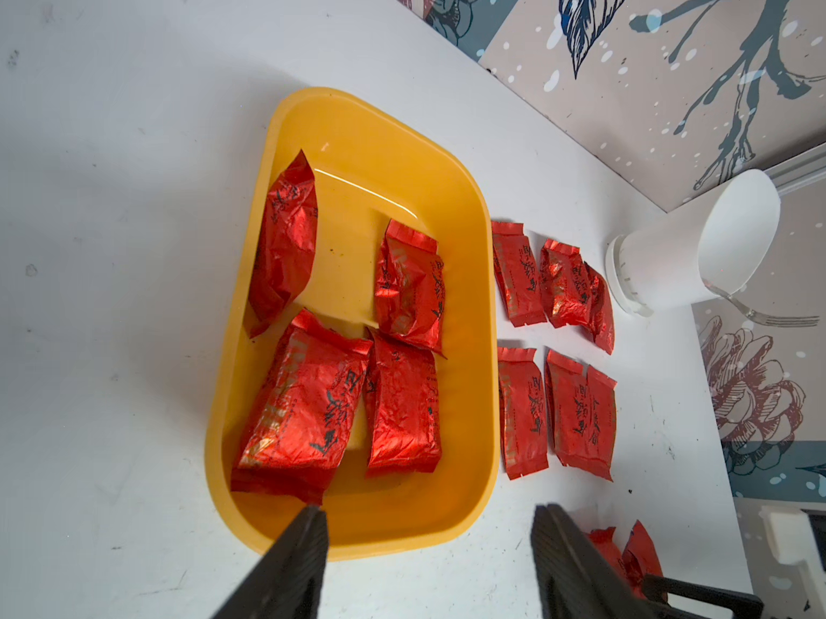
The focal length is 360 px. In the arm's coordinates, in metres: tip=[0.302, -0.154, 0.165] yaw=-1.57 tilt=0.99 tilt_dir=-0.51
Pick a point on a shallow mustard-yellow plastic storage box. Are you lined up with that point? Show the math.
Shallow mustard-yellow plastic storage box: pixel (386, 174)
Going straight down, the gripper lands at: (287, 488)
Gap right in the picture ≈ 0.046 m
Gap up in the picture ≈ 0.211 m
Picture right, in the arm's axes = (cos(yaw), sin(yaw)) = (cos(-1.57), sin(-1.57)) = (0.001, -1.000)
Picture up, in the arm's axes = (-sin(yaw), cos(yaw)) = (1.000, 0.001)
Move = gap right · picture right + gap up · picture up = 0.046 · (0.001, -1.000) + 0.211 · (1.000, 0.001) = (0.211, -0.046) m
New position = tip + move = (0.302, -0.154) + (0.211, -0.046) = (0.513, -0.200) m
Distance to move = √(0.211² + (-0.046)²) = 0.216 m
Lined up (within 0.02 m)? 0.216 ≥ 0.02, so no
